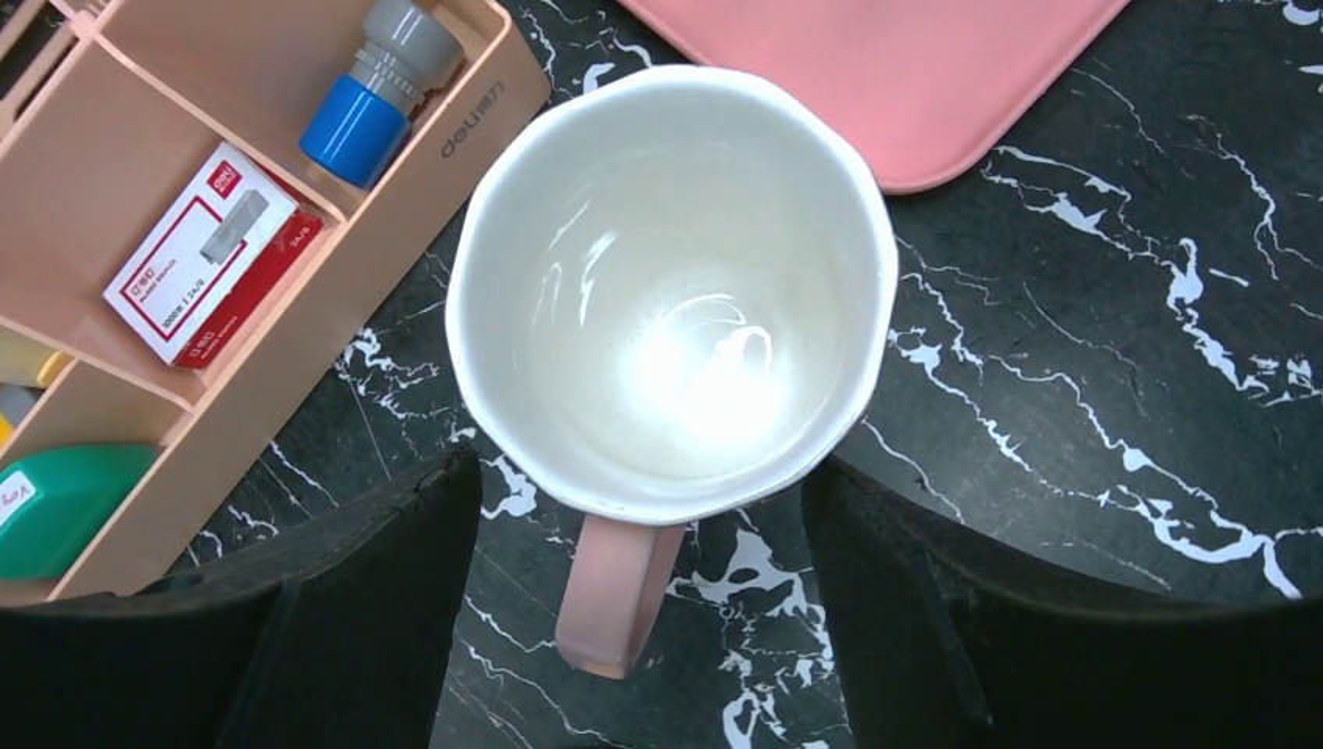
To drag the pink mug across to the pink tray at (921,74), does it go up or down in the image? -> up
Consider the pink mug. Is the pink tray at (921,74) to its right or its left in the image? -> right
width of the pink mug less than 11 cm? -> yes
